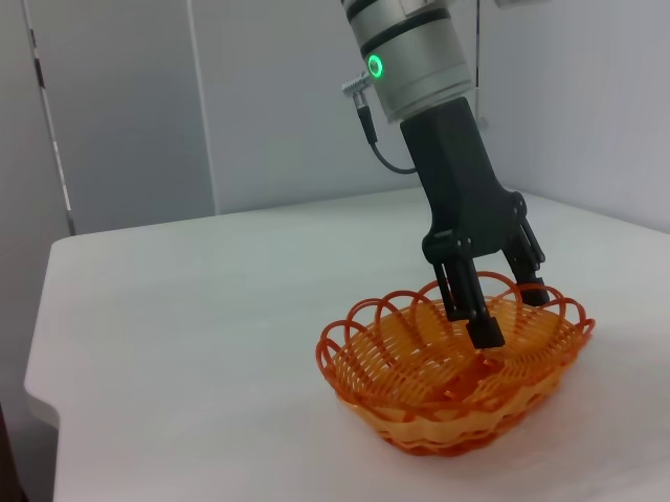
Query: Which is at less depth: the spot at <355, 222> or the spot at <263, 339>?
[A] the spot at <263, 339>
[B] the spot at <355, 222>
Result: A
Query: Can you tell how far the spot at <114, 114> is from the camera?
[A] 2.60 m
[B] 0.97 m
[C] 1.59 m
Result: B
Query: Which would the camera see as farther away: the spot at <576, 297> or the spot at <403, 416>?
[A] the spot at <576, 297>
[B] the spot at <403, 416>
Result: A
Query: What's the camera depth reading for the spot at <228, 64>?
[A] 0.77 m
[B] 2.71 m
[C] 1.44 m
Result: A
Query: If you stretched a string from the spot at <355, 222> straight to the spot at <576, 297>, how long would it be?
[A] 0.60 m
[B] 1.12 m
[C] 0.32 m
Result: C
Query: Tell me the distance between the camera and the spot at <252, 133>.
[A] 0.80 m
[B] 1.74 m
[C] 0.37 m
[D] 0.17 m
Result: A
